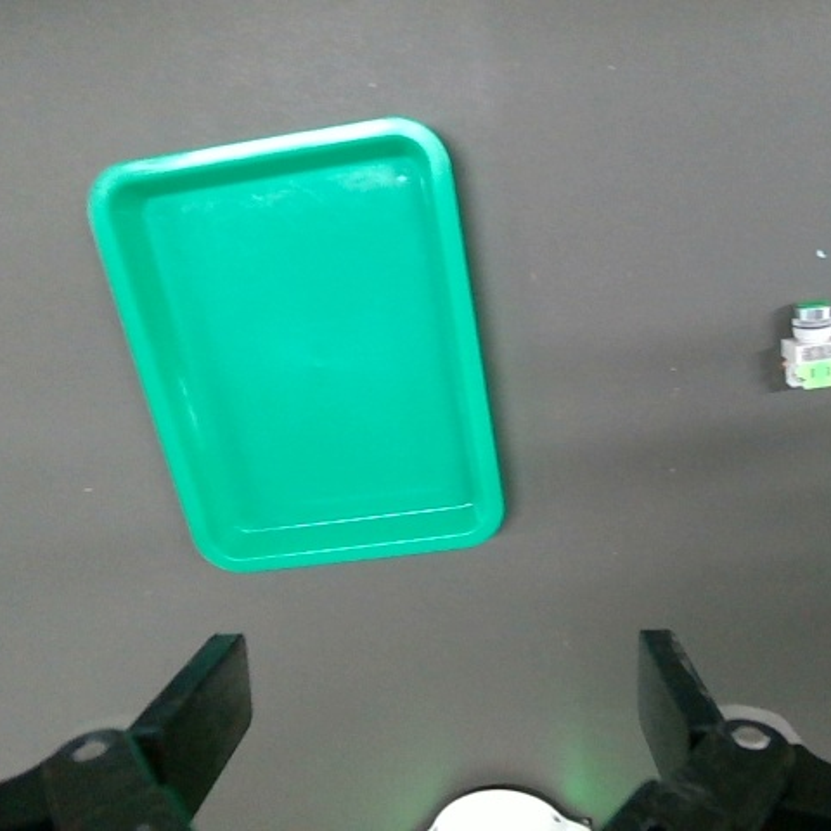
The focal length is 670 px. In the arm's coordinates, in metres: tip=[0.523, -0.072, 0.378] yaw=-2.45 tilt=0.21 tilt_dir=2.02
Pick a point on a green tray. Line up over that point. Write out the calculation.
Green tray: at (288, 269)
Spot straight below the gripper: (499, 359)
Error right in the picture ≈ -0.161 m
Error up in the picture ≈ 0.074 m
Picture right, in the arm's axes = (cos(yaw), sin(yaw)) = (cos(-2.45), sin(-2.45)) = (-0.770, -0.638)
Picture up, in the arm's axes = (-sin(yaw), cos(yaw)) = (0.638, -0.770)
Move = error right * picture right + error up * picture up = -0.161 * (-0.770, -0.638) + 0.074 * (0.638, -0.770) = (0.171, 0.046) m
New position = tip + move = (0.523, -0.072) + (0.171, 0.046) = (0.694, -0.026) m
Length of the move = sqrt(0.171^2 + 0.046^2) = 0.177 m
Already lined up (within 0.02 m)? 0.177 >= 0.02, so no
